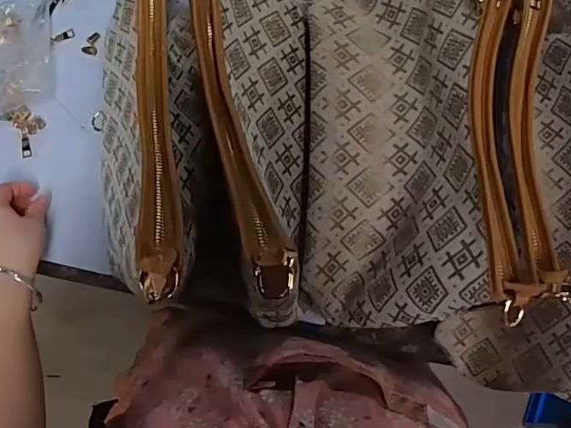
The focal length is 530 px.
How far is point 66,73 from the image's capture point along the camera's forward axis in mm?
546

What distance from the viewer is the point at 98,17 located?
1.855 feet

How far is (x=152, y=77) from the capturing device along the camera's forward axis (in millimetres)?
373

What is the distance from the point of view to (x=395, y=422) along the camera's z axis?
1.163 ft

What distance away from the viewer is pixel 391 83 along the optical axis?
18.63 inches

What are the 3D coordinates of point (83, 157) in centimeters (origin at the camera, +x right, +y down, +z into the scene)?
(-21.4, -6.4, 54.1)

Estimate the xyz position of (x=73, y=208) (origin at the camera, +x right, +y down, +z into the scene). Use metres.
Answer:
(-0.225, -0.008, 0.538)

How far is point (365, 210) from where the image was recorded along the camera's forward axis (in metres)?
0.466

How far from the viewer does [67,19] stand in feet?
1.837

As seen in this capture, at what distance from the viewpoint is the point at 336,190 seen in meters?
0.460

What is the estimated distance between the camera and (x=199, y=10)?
38.0 cm
